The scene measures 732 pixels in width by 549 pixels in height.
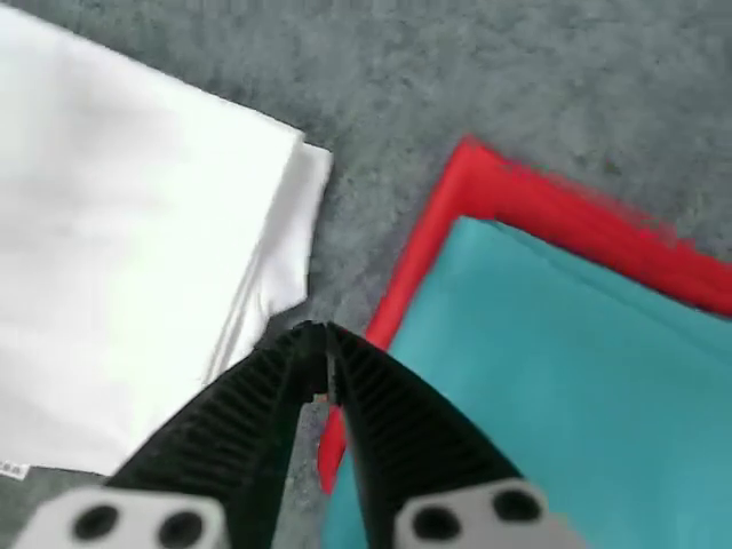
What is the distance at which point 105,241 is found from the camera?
0.623 ft

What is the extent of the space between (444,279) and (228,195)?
0.08 m

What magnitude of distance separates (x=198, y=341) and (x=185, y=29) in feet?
0.37

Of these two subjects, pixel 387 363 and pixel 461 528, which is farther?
pixel 387 363

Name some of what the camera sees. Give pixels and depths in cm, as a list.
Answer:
- teal shirt [571, 379]: 19.2 cm
- white shirt [126, 229]: 18.9 cm

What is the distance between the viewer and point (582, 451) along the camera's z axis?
7.85 inches

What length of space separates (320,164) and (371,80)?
35 mm

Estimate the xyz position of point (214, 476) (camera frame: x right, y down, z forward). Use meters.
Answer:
(-0.023, 0.033, 0.083)

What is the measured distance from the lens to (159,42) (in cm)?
17.5

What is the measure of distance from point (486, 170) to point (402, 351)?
7.2cm

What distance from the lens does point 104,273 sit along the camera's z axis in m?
0.19

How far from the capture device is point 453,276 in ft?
0.59

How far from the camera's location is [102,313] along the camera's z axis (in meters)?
0.20

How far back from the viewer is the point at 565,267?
0.18 metres

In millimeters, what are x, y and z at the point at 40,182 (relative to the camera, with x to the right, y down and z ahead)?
(-112, -30, 182)

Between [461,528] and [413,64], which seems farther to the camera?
[413,64]

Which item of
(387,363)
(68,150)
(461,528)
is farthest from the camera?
(68,150)

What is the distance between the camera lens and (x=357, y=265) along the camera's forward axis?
0.662ft
